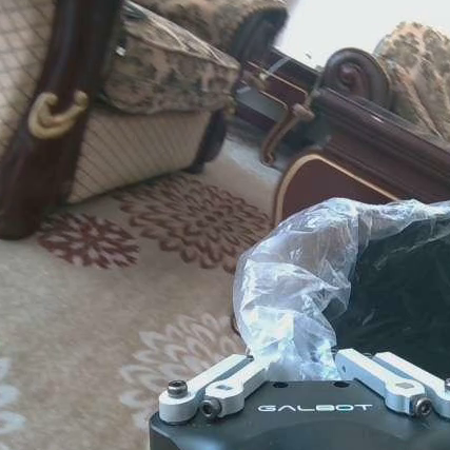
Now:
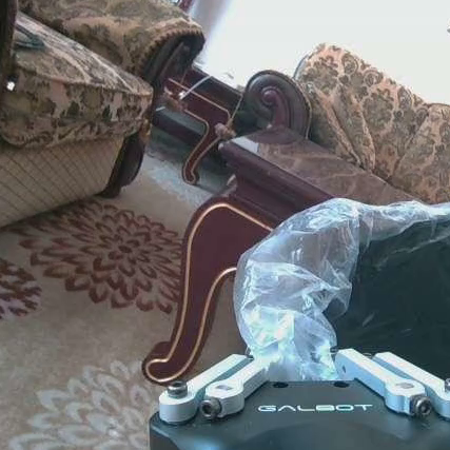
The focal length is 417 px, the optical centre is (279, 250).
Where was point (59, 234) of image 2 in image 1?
[152, 202]
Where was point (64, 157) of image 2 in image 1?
[159, 128]
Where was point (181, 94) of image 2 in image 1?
[262, 75]
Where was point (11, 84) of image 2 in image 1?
[121, 50]
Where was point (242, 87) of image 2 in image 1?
[321, 67]
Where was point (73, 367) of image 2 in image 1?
[169, 315]
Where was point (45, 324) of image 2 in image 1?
[144, 276]
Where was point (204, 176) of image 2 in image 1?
[280, 159]
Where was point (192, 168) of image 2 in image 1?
[270, 149]
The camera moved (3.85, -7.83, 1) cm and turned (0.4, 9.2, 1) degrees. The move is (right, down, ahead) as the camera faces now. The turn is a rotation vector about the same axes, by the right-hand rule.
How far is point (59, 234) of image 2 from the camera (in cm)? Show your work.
Same point in image 1: (152, 202)
Lens distortion: small
With the camera's turn undone = (152, 202) rotated by (-0.4, -9.2, -1) degrees = (74, 205)
Parallax in y = 205 − 234 = -29 px
Pixels from centre = 205 − 250 = -45 px
Depth = (focal length × move down − pixels from centre × move ahead) / parallax = (417 × (-7.83) − (-45) × 1) / (-29) = (-3265.11 − (-45)) / (-29) = -3220.11 / (-29) = 111.0 cm
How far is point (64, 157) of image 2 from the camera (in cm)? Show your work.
Same point in image 1: (159, 128)
Lens distortion: small
With the camera's turn undone = (159, 128) rotated by (-0.4, -9.2, -1) degrees = (80, 126)
Parallax in y = 126 − 157 = -31 px
Pixels from centre = 126 − 250 = -124 px
Depth = (focal length × move down − pixels from centre × move ahead) / parallax = (417 × (-7.83) − (-124) × 1) / (-31) = (-3265.11 − (-124)) / (-31) = -3141.11 / (-31) = 101.3 cm
